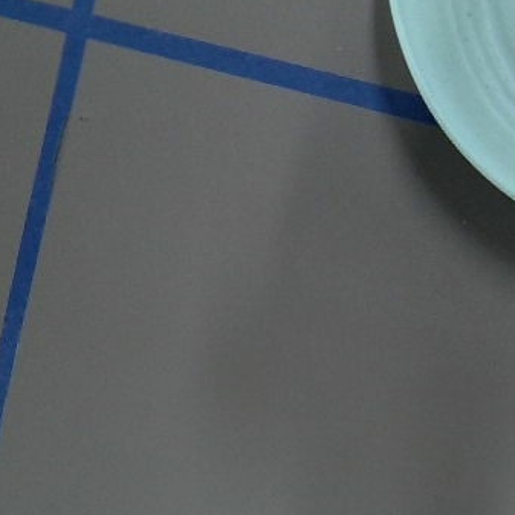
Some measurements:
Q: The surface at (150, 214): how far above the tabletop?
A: 0.0 centimeters.
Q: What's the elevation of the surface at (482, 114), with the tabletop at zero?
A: 2.1 centimeters.
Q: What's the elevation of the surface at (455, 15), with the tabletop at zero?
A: 1.8 centimeters.
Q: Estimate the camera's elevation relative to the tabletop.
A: 29.5 centimeters.
